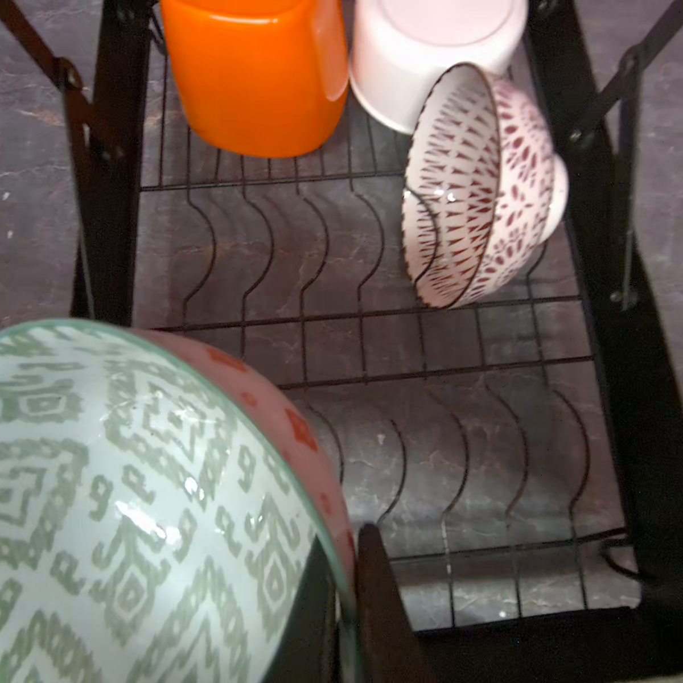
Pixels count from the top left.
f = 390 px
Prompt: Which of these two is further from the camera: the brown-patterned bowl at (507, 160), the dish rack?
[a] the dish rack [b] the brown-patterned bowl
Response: [a] the dish rack

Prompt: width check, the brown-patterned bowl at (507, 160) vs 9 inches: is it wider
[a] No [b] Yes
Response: [a] No

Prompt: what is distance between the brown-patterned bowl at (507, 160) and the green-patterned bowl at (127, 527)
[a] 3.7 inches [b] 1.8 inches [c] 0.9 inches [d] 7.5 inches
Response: [d] 7.5 inches

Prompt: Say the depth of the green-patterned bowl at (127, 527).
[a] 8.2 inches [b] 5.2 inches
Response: [b] 5.2 inches

